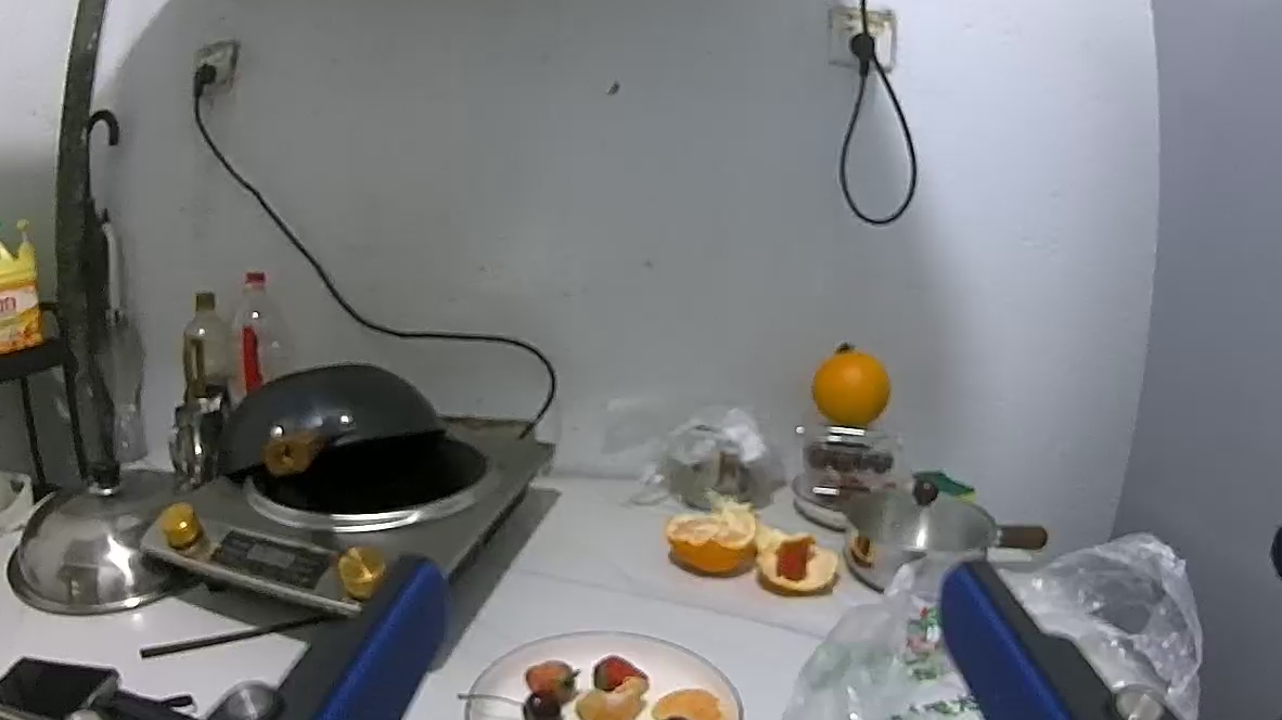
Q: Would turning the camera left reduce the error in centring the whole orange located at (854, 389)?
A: No
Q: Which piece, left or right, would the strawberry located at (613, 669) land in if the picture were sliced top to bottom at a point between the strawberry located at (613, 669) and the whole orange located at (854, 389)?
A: Left
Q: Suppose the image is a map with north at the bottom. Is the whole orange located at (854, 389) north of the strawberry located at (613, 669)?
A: No
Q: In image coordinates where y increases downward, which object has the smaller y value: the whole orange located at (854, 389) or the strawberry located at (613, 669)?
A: The whole orange
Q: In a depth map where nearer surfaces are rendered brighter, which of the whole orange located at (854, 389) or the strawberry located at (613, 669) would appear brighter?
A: The strawberry
